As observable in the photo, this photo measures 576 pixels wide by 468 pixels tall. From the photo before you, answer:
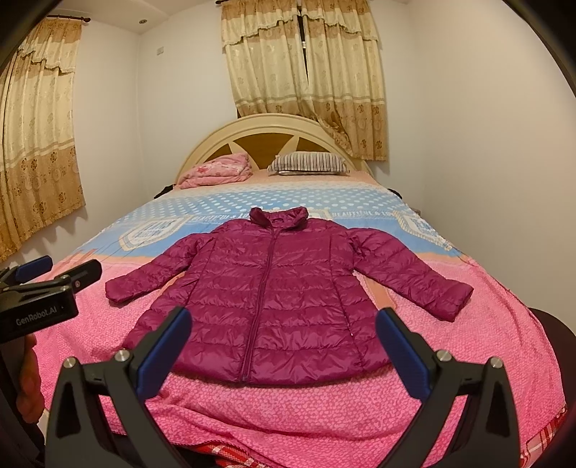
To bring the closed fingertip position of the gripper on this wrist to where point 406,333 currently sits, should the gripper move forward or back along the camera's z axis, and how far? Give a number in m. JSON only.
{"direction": "back", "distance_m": 0.044}

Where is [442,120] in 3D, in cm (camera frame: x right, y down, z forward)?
(131.8, -103.3, 120.6)

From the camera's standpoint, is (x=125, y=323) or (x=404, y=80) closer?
(x=125, y=323)

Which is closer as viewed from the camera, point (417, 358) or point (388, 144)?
point (417, 358)

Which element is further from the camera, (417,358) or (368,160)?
(368,160)

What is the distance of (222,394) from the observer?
0.258 metres

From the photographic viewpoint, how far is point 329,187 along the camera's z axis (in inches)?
49.51

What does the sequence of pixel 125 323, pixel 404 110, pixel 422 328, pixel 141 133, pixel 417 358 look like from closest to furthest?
pixel 417 358
pixel 422 328
pixel 125 323
pixel 404 110
pixel 141 133

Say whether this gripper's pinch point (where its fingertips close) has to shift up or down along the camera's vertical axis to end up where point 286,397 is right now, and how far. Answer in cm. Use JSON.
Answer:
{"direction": "down", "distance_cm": 16.7}

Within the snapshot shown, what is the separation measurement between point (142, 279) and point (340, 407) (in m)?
0.529

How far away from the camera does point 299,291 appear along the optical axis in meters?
0.430

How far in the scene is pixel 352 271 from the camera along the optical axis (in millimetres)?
501

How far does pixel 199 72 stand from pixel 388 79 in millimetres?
1855

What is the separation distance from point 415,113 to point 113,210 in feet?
10.172

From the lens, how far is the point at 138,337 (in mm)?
314

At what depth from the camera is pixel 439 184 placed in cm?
152.4

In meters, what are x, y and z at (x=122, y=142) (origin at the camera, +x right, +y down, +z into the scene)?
(-1.684, -1.126, 1.712)

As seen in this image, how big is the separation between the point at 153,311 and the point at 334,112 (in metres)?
2.007

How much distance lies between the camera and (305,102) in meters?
1.643

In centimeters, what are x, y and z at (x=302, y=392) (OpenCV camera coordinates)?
(3.1, 19.8, 25.2)

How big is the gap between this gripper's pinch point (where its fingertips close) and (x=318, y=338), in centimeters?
22.2

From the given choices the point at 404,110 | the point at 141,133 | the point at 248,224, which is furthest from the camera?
the point at 141,133

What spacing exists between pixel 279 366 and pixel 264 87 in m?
2.148

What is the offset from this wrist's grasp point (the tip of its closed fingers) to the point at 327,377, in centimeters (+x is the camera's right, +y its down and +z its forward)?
(6.2, 14.0, 12.9)

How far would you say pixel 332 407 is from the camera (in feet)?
0.747

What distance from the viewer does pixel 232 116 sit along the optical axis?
1823mm

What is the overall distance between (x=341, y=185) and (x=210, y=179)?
0.967 meters
